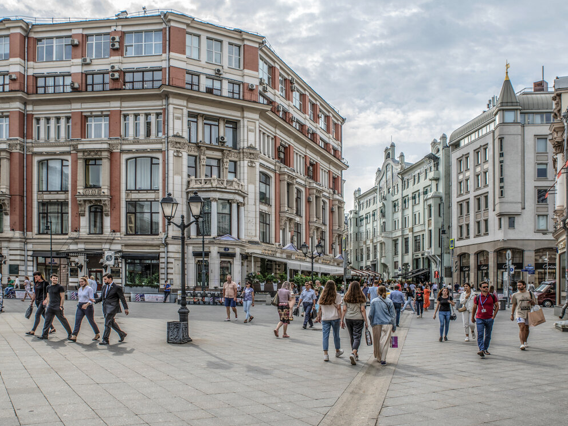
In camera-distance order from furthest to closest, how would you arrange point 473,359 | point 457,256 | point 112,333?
point 457,256
point 112,333
point 473,359

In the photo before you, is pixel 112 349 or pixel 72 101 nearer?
pixel 112 349

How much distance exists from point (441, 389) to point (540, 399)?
1.42 meters

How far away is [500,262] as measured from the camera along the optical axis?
5765 cm

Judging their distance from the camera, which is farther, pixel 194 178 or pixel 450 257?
pixel 450 257

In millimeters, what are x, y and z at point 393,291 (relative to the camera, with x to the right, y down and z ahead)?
(3887, 2787, 20363)

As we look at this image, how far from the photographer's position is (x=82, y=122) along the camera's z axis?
47520 millimetres

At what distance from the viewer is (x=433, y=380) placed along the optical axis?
381 inches

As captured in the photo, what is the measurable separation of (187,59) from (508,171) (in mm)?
33164

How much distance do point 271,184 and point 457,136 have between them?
27346 mm

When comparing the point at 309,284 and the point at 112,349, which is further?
the point at 309,284

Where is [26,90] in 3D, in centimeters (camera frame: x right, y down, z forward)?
(-2162, -1024, 4823)

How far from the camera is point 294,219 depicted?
2248 inches

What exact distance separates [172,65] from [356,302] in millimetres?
38886

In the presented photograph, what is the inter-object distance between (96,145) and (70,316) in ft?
87.3

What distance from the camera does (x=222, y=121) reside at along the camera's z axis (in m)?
48.6

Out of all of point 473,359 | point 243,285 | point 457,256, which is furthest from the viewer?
point 457,256

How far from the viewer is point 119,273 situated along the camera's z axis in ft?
151

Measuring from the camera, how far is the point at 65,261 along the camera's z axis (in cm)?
4725

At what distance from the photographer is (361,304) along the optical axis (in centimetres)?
1162

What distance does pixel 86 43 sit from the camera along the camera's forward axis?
4807cm

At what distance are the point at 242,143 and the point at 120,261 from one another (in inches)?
550

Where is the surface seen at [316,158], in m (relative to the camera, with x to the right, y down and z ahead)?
(3.74, -6.24, 65.69)
